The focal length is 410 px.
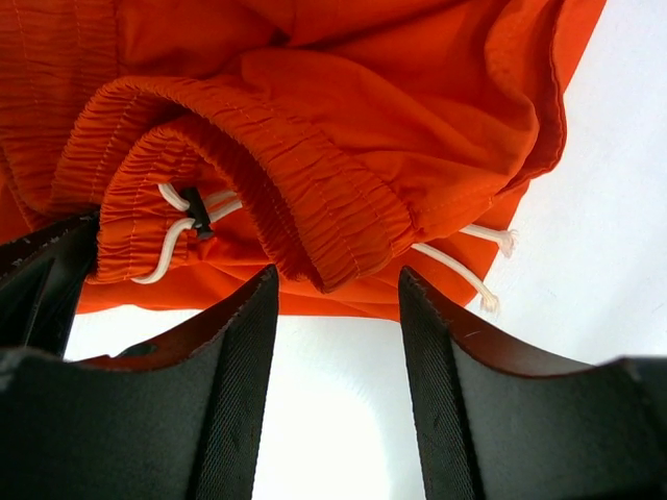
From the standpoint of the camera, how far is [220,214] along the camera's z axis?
0.205 meters

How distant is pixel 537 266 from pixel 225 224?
0.781 feet

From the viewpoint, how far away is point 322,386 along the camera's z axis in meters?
0.313

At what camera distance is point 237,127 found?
13.7 cm

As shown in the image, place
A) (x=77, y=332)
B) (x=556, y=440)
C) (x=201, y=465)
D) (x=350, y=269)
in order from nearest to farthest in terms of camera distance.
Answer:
1. (x=556, y=440)
2. (x=201, y=465)
3. (x=350, y=269)
4. (x=77, y=332)

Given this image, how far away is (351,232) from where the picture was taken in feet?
0.511

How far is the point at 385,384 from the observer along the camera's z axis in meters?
0.324

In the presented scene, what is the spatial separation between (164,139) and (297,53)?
81mm

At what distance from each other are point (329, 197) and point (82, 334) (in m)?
0.218

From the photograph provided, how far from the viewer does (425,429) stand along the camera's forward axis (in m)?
0.102

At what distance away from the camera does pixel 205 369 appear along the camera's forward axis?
76mm

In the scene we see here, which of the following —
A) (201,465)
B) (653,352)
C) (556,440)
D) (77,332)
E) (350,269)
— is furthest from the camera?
(653,352)

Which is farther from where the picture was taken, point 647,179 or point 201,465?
point 647,179

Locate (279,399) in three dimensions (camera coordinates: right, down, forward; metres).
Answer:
(-0.048, 0.126, 0.310)

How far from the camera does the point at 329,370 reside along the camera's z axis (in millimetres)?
309

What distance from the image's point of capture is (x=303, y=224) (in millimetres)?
147

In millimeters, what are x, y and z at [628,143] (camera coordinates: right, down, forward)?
(214, -73, 283)

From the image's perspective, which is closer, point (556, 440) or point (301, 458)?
point (556, 440)

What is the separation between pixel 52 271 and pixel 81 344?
0.514ft

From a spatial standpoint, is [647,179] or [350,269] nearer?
[350,269]

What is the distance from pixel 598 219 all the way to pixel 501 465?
303mm

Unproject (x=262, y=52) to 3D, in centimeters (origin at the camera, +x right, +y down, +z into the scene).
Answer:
(-3.8, -9.4, 19.2)

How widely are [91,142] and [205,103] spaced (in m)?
0.059
